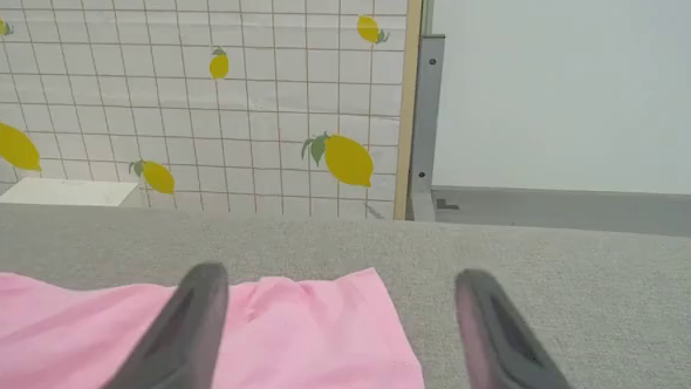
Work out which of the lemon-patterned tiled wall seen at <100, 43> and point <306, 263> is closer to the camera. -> Point <306, 263>.
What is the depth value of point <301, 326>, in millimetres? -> 299 mm.
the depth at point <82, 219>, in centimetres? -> 45.3 cm.
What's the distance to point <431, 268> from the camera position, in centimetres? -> 39.9 cm.
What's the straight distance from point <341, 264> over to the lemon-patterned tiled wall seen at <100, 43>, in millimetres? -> 699 mm.
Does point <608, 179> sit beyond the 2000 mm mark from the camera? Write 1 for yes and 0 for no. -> 0
